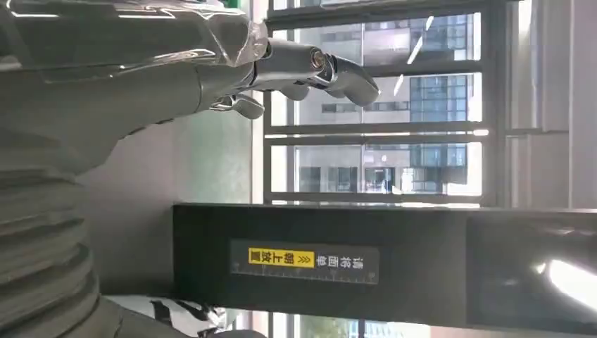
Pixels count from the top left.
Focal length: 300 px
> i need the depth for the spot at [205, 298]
Looks like 41.9 cm.
